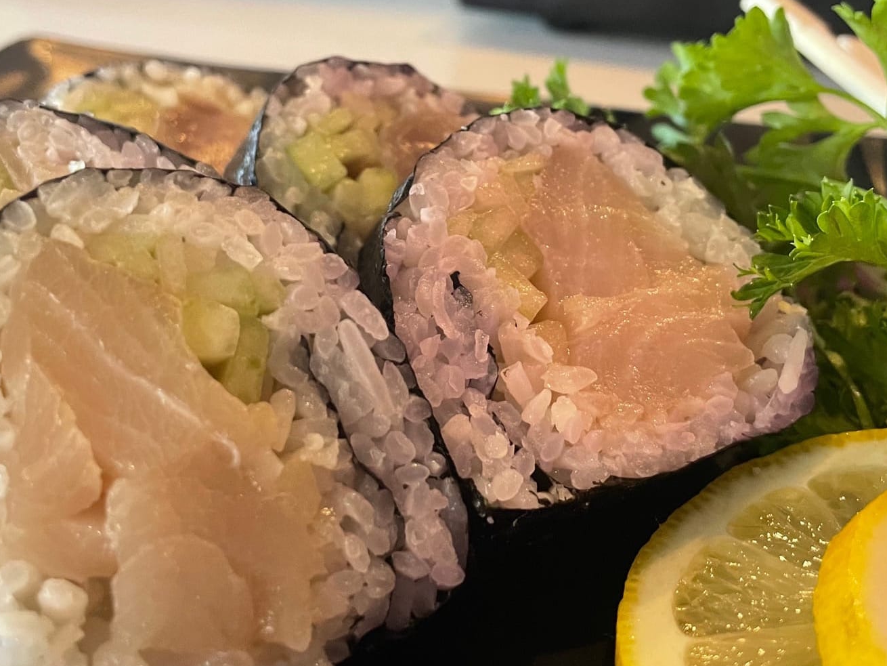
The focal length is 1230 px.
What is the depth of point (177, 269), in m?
0.125
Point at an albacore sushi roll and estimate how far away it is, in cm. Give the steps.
Location: (580, 309)
Edge pixels: (409, 191), (767, 431)
Span in the image = sqrt((767 - 409)^2 + (431 - 191)^2) = 431 px
Actual span ≈ 4.9 cm
Distance from the camera = focal length * actual span / span in the image = 1230 * 4.9 / 431 = 14.0 cm
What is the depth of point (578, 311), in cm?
14.2
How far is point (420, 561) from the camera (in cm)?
12.3
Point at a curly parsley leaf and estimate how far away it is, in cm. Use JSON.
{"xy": [860, 237], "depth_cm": 13.4}
